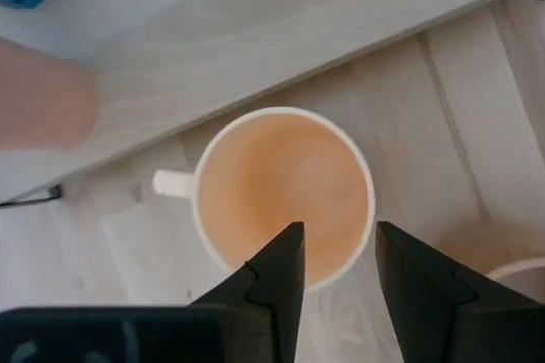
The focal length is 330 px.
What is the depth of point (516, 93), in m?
0.21
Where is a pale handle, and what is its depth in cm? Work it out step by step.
Pixel: (172, 182)
Edges: (171, 196), (175, 171)
Size in the image = √((175 - 171)² + (196 - 171)²) = 25 px
Real size ≈ 1.3 cm
Depth = focal length · real size / size in the image = 330 · 1.3 / 25 = 17.2 cm
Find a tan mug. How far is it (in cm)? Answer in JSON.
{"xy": [265, 194], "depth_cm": 20.6}
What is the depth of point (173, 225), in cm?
26.1
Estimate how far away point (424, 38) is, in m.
0.22
